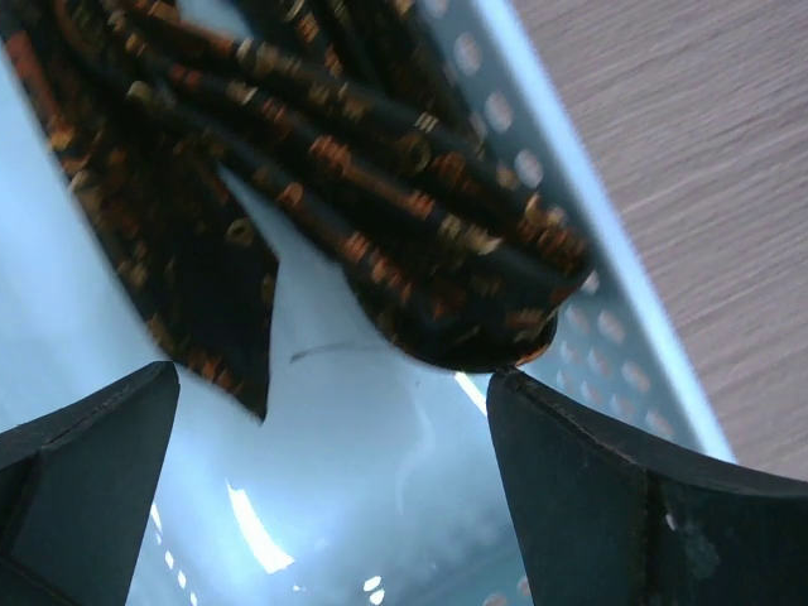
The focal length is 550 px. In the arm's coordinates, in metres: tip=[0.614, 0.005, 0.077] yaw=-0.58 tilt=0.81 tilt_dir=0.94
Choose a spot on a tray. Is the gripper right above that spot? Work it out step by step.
Tray: pixel (327, 508)
Going straight down, the gripper lands at: (322, 350)
Gap right in the picture ≈ 0.002 m
Gap up in the picture ≈ -0.061 m
Picture right, in the arm's axes = (cos(yaw), sin(yaw)) = (cos(-0.58), sin(-0.58)) = (0.836, -0.548)
Picture up, in the arm's axes = (-sin(yaw), cos(yaw)) = (0.548, 0.836)
Move = gap right · picture right + gap up · picture up = 0.002 · (0.836, -0.548) + (-0.061) · (0.548, 0.836) = (-0.032, -0.052) m
Goal = tip + move = (0.614, 0.005) + (-0.032, -0.052) = (0.582, -0.047) m
Distance to move = √((-0.032)² + (-0.052)²) = 0.061 m
Lined up (within 0.02 m)? 0.061 ≥ 0.02, so no
